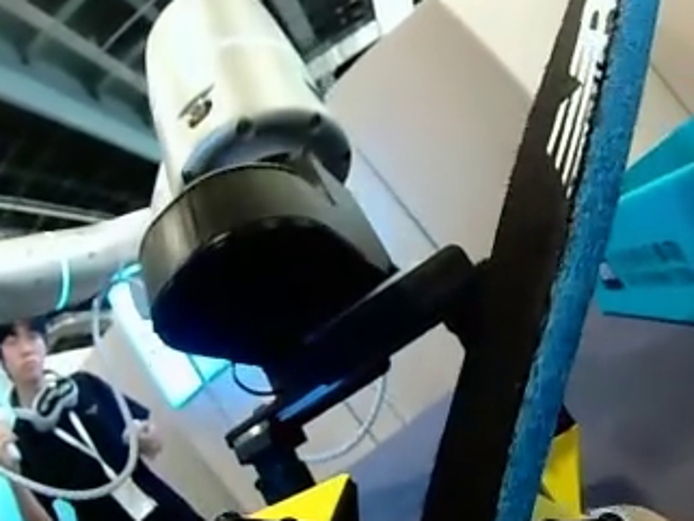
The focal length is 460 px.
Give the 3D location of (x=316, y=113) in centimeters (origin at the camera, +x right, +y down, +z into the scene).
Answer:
(-1.6, -7.0, 20.9)

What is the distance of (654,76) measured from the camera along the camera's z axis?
1.571 meters

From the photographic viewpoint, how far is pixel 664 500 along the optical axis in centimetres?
18.8

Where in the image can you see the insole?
(563, 212)

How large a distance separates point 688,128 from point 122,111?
603.9 cm

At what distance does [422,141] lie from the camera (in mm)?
1786

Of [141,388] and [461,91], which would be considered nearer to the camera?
[461,91]

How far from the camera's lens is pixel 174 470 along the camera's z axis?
2065 mm

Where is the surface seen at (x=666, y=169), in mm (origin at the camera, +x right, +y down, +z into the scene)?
(475, -154, 559)

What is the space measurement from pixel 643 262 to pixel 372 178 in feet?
5.299

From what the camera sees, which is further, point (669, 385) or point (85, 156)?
point (85, 156)

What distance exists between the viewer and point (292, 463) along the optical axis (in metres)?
0.178

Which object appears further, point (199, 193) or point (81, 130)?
point (81, 130)

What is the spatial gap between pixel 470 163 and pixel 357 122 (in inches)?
20.72

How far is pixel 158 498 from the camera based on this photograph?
1.059 meters

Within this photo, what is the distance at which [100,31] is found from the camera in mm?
4107

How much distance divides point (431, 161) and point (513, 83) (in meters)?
0.462

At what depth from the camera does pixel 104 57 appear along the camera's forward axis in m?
4.419
